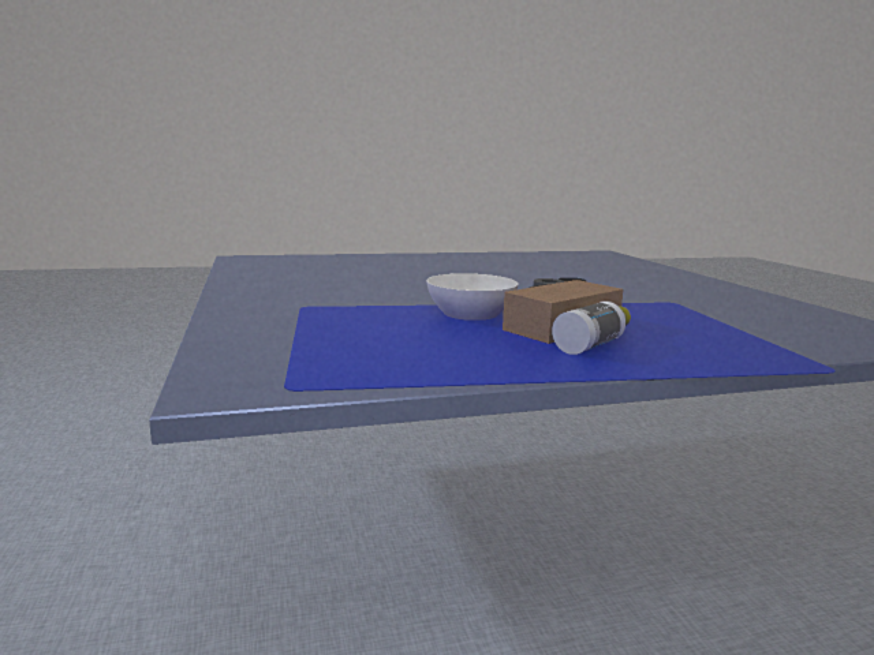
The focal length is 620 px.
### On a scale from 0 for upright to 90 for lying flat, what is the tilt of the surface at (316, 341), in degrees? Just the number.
90

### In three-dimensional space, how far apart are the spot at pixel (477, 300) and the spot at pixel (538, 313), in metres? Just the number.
0.113

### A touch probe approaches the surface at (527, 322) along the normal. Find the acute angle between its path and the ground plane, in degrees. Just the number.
0

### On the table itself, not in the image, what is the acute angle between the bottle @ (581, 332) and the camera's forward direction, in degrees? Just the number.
43

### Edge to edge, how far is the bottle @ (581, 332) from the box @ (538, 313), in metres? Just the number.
0.007

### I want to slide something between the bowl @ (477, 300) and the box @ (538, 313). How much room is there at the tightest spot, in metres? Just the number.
0.029

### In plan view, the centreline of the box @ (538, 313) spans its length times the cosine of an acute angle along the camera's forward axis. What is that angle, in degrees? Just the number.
49

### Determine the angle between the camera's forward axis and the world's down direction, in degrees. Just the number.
75

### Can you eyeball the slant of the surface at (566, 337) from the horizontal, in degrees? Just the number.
90

